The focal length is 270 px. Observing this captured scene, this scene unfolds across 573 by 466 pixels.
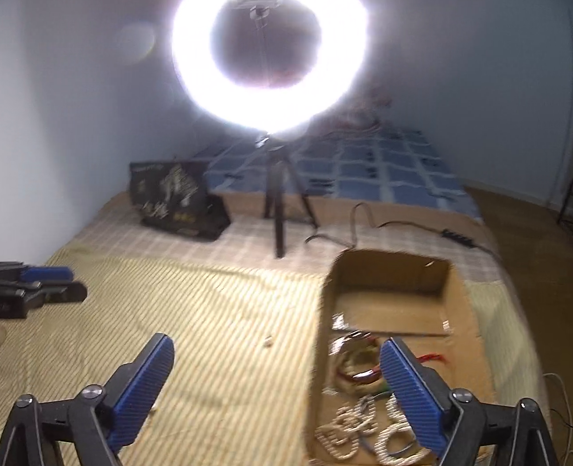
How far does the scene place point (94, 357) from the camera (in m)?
0.282

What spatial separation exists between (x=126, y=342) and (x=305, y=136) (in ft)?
3.476

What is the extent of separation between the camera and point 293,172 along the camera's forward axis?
18.42 inches

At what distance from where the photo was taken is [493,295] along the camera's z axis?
0.328m

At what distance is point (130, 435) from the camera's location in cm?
5.6

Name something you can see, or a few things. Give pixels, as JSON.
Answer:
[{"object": "silvery bangle", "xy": [355, 360]}]

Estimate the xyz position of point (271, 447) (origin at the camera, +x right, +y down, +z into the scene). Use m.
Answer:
(-0.012, 0.205, 0.203)

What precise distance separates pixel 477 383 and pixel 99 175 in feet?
2.968

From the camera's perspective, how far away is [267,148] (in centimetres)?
42.5

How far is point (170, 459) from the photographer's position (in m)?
0.185

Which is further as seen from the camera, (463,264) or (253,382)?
(463,264)

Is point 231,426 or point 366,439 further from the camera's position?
point 231,426

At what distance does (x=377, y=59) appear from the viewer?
4.205 feet

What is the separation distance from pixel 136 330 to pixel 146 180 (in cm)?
32.5

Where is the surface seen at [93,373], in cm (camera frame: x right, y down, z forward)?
(-26.1, 18.4, 26.3)

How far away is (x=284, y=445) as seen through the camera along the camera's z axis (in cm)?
20.5

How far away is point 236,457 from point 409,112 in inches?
68.25

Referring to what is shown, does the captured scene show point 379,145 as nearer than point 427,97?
Yes
